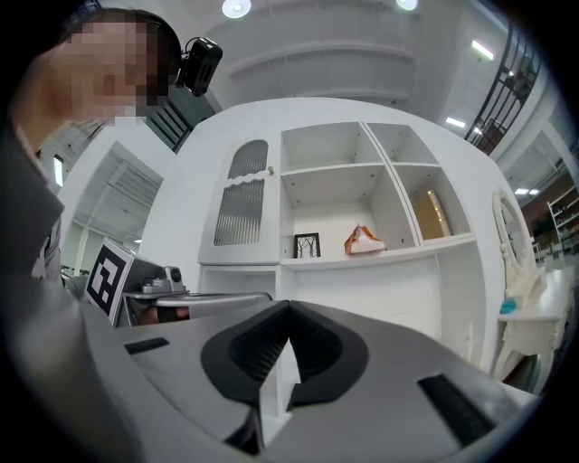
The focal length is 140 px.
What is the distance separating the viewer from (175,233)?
83.7cm

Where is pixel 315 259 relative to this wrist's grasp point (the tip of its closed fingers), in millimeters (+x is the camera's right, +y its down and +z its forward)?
(75, 22, 247)

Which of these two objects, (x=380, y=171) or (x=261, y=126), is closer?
(x=380, y=171)

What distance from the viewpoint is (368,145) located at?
486 millimetres

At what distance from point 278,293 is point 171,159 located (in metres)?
2.12

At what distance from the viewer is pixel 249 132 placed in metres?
1.10

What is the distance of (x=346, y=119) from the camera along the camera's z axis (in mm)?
901

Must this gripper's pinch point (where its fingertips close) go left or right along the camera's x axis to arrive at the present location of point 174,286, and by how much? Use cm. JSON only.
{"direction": "left", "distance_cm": 12.5}

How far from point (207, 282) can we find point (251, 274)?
215 mm

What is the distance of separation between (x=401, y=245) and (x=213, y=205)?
674 millimetres

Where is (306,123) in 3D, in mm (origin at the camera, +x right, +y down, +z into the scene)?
(139, -900, 967)

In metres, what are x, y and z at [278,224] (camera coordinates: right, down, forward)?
(-0.033, -0.017, 0.391)

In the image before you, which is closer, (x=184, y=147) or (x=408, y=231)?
(x=408, y=231)

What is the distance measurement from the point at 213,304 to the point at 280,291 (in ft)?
0.87

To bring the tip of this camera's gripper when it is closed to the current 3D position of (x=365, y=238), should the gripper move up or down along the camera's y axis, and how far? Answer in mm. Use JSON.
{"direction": "up", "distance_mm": 35}

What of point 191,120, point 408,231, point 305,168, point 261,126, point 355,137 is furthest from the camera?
point 191,120

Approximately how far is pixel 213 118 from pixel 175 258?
217.7 centimetres

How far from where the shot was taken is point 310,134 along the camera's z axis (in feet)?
1.94

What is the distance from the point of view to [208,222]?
45.3 centimetres

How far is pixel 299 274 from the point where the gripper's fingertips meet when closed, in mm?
486

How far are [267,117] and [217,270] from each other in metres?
1.51

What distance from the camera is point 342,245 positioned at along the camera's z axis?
0.57 meters

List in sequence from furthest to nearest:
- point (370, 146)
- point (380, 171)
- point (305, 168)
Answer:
point (305, 168) > point (370, 146) > point (380, 171)

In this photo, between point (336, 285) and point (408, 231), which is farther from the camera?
point (336, 285)

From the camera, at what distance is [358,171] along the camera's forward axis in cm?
44.6

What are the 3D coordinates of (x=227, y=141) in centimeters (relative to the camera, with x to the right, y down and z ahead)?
(-60.7, -87.4, 112.8)

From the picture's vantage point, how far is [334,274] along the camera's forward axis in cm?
53.8
